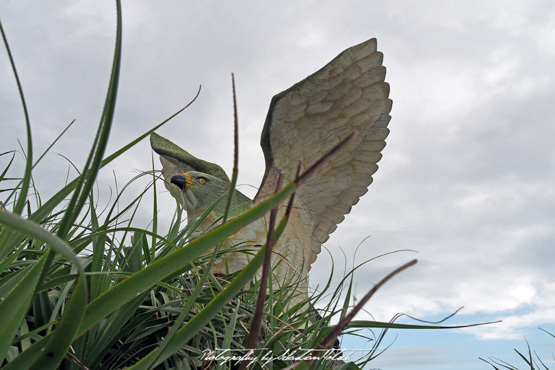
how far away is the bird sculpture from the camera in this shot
4.05 metres.

